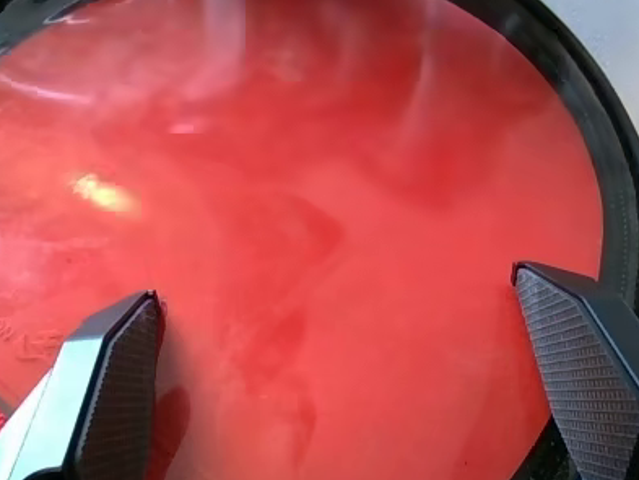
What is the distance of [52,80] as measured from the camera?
0.151 m

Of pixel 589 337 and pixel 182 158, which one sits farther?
pixel 182 158

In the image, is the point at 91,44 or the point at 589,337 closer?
the point at 589,337

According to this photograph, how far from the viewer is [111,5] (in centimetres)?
16.2

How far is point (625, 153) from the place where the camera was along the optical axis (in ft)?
0.499

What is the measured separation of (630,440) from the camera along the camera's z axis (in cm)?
8.2

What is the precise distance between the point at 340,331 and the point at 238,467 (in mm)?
34

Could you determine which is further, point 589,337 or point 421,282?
point 421,282

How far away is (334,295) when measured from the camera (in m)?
0.135

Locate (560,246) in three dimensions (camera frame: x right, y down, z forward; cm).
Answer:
(5.4, 0.1, 14.1)

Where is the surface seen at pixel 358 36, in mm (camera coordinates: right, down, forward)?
(10, -52, 165)

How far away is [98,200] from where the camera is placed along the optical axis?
13.9 centimetres

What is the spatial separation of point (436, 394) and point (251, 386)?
0.122 ft

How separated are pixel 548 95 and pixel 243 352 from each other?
0.099m

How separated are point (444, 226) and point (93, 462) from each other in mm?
88

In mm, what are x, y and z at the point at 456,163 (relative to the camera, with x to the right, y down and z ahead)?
(32, -18, 149)

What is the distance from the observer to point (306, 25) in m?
0.165

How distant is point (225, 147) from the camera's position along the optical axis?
148 mm

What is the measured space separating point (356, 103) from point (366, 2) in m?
0.033

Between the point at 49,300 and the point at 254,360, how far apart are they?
1.66 inches

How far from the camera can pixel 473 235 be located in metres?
0.142
